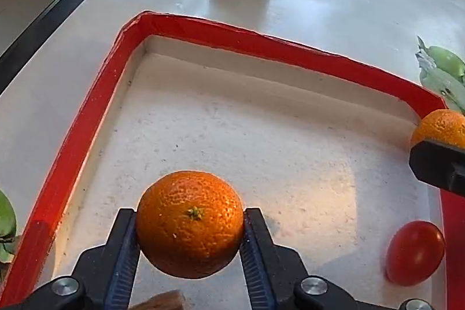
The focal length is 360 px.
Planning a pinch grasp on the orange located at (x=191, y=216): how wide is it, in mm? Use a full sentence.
Measured across, the orange located at (x=191, y=216) comes to 34 millimetres.

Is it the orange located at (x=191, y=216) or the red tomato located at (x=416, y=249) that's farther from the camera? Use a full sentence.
Comparing the orange located at (x=191, y=216) with the red tomato located at (x=416, y=249), the object at greater depth is the red tomato.

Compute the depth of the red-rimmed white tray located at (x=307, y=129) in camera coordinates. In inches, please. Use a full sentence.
The red-rimmed white tray located at (x=307, y=129) is at a depth of 7.7 inches.

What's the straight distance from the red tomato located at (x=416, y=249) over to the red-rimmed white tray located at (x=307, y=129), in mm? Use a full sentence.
The 3D distance between the red tomato located at (x=416, y=249) and the red-rimmed white tray located at (x=307, y=129) comes to 92 millimetres.

